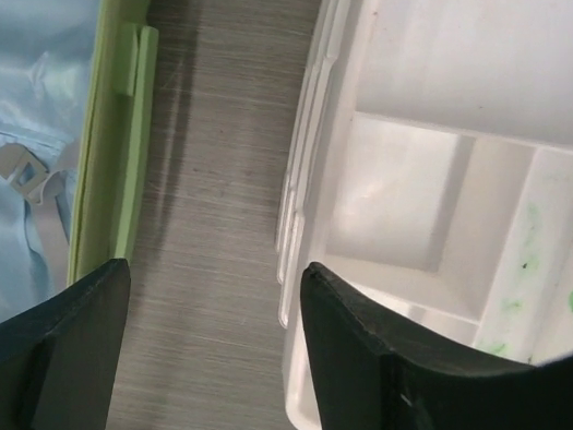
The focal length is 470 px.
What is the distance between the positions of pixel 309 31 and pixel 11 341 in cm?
35.3

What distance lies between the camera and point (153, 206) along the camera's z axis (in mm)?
410

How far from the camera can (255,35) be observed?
1.239ft

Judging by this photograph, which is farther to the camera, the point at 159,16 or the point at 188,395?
the point at 188,395

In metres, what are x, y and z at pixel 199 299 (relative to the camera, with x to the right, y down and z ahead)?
(-0.082, 0.079, 0.435)

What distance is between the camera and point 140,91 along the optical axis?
29.4 cm

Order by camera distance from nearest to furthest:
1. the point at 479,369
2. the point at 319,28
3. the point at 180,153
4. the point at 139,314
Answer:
the point at 479,369, the point at 319,28, the point at 180,153, the point at 139,314

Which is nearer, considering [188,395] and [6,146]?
[6,146]

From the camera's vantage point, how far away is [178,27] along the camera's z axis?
0.373 m

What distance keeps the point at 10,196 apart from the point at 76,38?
14.7 centimetres

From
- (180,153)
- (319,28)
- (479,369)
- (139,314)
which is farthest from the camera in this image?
(139,314)

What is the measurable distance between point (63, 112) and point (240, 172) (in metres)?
0.155

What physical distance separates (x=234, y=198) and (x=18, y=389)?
1.154 ft

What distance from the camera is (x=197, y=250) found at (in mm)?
422

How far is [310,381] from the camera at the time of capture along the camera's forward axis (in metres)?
0.201

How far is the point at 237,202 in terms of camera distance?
0.412 meters

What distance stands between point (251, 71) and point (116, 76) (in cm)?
13.1

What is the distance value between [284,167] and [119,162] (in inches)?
5.86

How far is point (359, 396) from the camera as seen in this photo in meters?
0.087

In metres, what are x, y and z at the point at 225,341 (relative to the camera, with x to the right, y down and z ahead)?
(-0.059, 0.120, 0.446)

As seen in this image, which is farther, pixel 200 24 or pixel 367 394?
pixel 200 24

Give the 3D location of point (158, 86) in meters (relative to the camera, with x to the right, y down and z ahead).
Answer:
(-0.107, -0.108, 0.385)

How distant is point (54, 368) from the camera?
76mm
